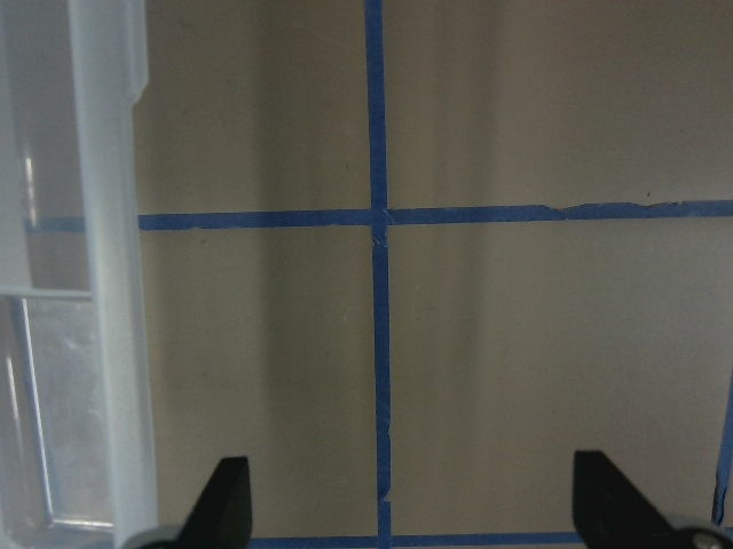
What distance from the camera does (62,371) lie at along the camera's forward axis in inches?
13.65

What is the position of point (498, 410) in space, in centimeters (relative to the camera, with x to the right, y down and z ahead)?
(8.6, 8.8, 34.9)

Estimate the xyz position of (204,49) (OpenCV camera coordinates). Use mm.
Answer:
(-92, -128, 300)

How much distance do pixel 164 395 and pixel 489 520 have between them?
238 millimetres

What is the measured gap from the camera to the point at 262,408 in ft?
1.155

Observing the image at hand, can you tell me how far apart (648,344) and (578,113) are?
0.499ft

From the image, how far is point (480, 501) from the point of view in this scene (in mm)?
366

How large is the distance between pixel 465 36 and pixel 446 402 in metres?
0.223

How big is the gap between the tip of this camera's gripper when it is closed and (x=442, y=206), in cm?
19.0

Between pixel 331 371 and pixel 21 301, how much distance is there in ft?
0.662

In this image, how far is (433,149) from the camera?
0.311m

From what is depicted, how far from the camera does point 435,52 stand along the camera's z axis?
0.298 metres

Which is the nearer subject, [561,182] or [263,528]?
[561,182]

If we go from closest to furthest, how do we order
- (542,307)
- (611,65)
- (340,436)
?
(611,65) → (542,307) → (340,436)

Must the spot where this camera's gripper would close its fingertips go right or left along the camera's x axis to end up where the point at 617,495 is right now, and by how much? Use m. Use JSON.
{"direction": "right", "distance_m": 0.044}

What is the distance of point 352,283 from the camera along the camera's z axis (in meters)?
0.331

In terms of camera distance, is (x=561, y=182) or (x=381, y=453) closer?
(x=561, y=182)

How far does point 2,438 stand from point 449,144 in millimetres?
353

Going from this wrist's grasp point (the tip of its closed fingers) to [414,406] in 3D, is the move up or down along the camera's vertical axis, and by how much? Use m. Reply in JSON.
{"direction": "down", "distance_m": 0.028}

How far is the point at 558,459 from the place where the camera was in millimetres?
357

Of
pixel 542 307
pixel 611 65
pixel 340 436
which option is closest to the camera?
pixel 611 65

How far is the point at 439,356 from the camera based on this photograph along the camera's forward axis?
13.43 inches

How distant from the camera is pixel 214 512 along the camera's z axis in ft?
0.381

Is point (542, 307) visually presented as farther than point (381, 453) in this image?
No

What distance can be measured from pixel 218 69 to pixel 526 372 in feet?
0.863

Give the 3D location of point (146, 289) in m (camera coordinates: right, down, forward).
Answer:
(-0.139, 0.009, 0.334)

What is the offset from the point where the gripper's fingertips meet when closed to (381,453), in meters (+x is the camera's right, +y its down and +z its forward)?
(-0.003, 0.062, 0.198)
